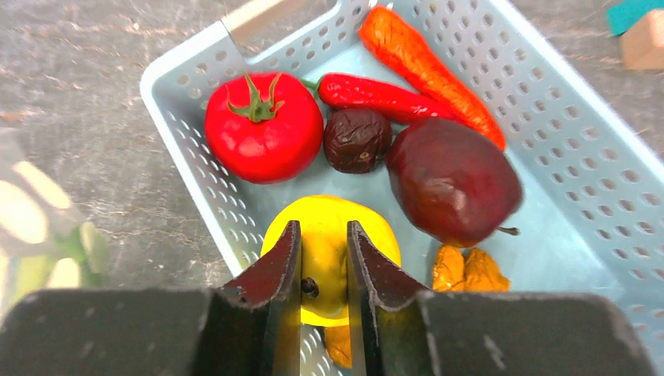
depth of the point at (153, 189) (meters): 0.280
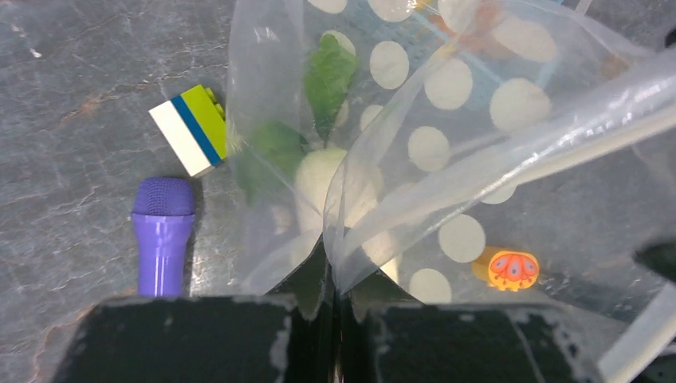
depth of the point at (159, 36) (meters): 0.312
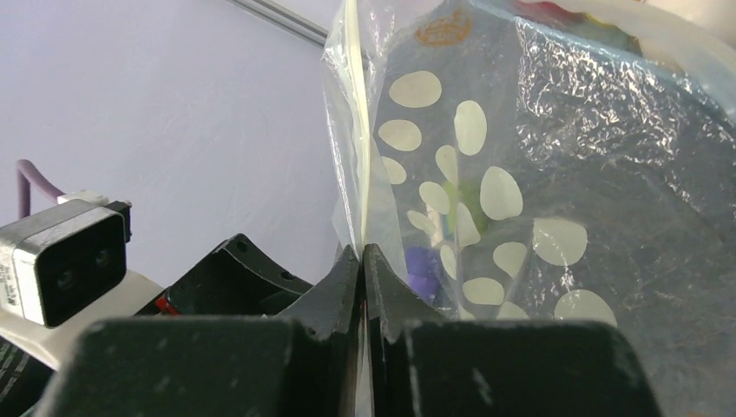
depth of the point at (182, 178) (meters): 0.685
